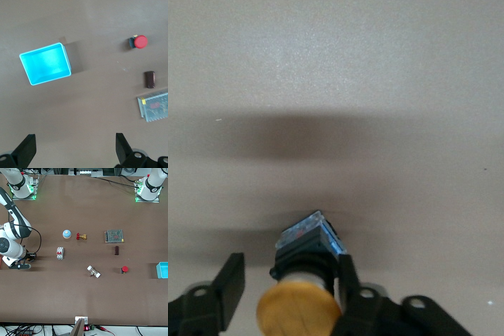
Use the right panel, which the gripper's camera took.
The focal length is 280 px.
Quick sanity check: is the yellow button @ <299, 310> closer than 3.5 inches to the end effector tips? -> Yes.
